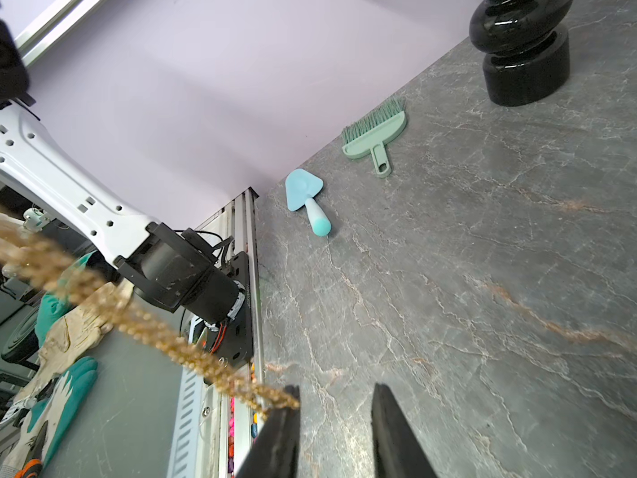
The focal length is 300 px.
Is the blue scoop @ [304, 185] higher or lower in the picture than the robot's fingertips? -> higher
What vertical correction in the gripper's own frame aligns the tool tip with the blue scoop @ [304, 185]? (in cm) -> down: 7.7 centimeters
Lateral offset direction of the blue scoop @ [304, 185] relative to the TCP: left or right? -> left
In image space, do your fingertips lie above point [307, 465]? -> yes
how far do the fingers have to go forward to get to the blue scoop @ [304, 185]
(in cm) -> 44.0 centimeters
